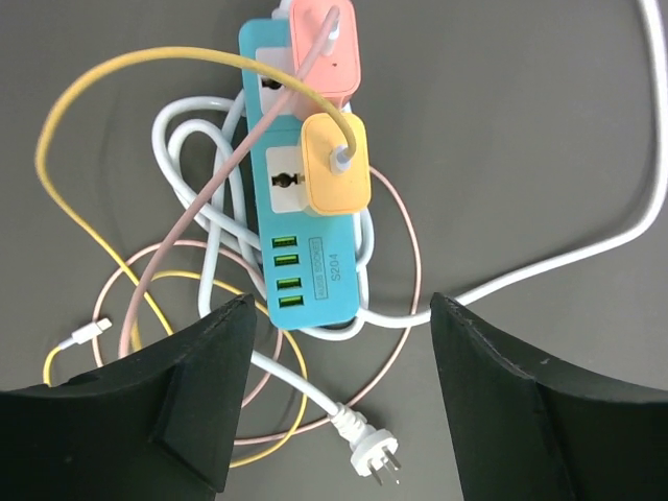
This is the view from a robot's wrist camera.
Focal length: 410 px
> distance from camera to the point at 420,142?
25.9 centimeters
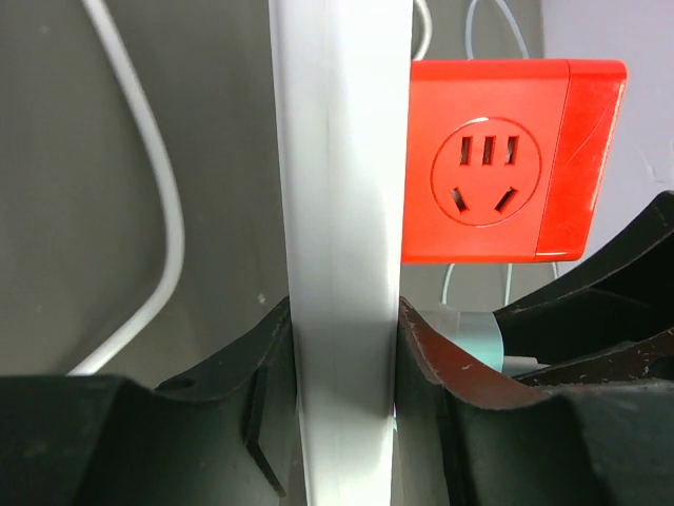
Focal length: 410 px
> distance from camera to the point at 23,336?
16.0 centimeters
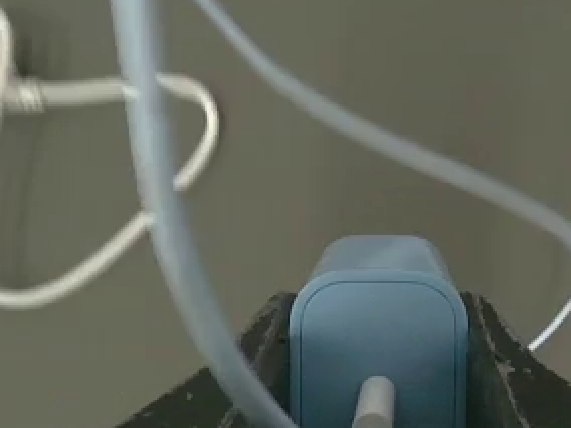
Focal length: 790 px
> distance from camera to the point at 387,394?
11.5 centimeters
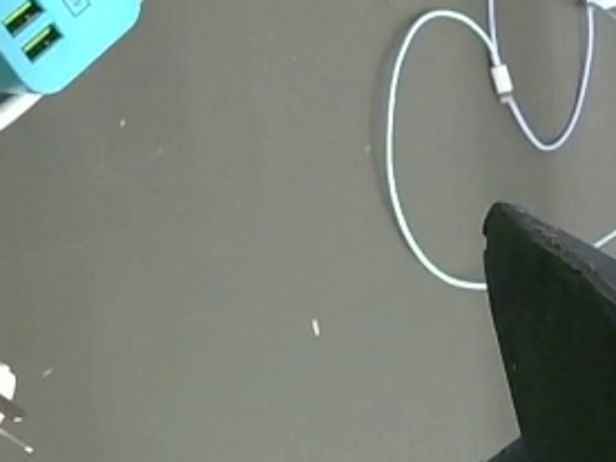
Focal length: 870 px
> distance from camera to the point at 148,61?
32.6 centimeters
